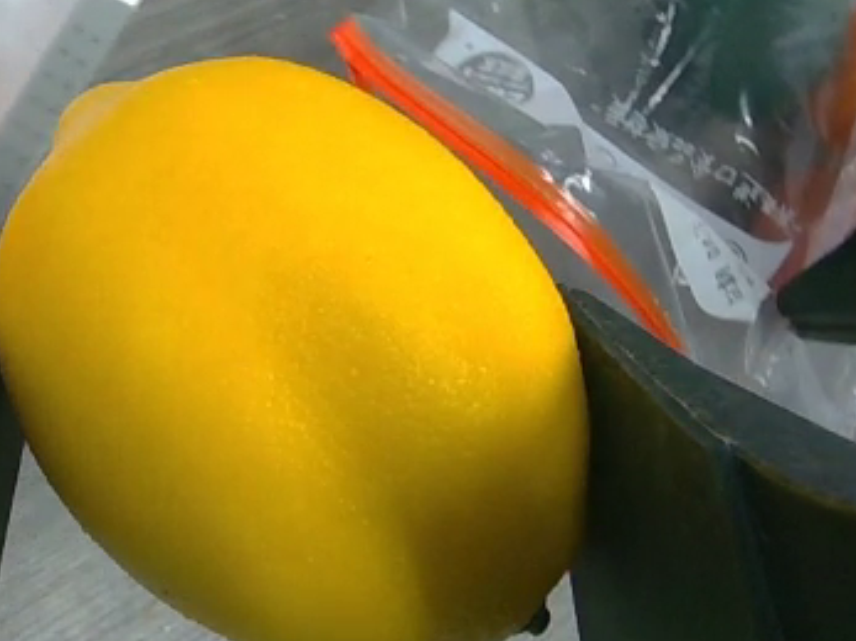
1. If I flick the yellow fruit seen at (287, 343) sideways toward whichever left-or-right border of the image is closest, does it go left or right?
left
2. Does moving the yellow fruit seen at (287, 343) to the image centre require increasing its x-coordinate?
yes
